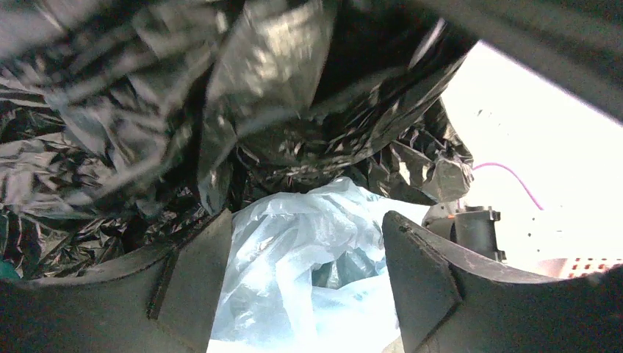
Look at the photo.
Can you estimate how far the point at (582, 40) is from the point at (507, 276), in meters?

0.050 m.

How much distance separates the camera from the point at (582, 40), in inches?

1.5 in.

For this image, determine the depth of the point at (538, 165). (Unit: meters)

0.665 m.

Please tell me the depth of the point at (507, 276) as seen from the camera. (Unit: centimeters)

6.9 cm.

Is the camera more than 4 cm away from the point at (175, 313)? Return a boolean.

True

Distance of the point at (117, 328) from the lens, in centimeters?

6.2 cm.

